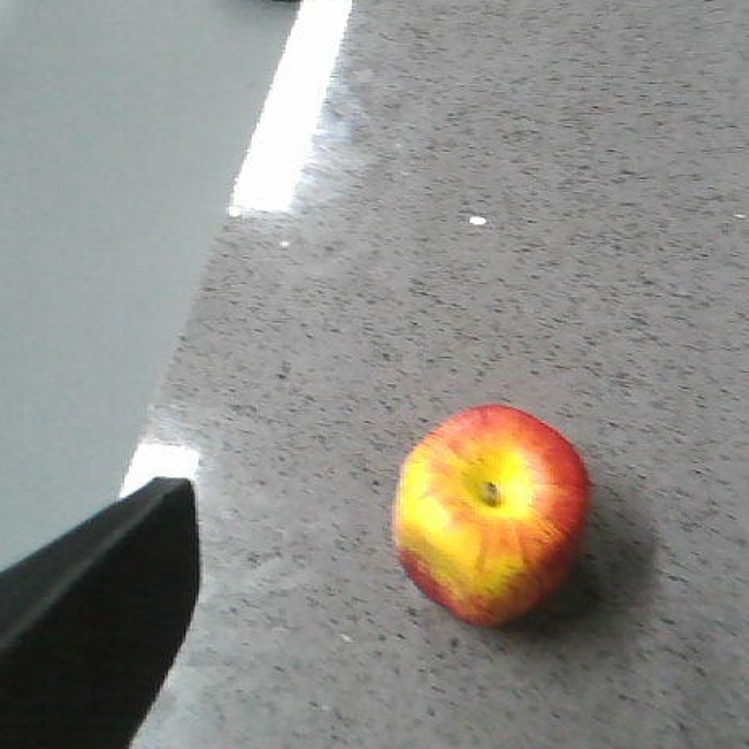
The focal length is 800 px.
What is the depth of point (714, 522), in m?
0.328
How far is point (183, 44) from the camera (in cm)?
175.0
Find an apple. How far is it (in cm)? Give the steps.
Position in the image: (491, 501)
Edge pixels: (419, 584), (564, 439)
Span in the image = sqrt((564 - 419)**2 + (584 - 439)**2) = 205 px
Actual span ~ 7.1 cm
Depth = focal length * actual span / span in the image = 800 * 7.1 / 205 = 27.7 cm
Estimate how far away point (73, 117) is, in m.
1.636
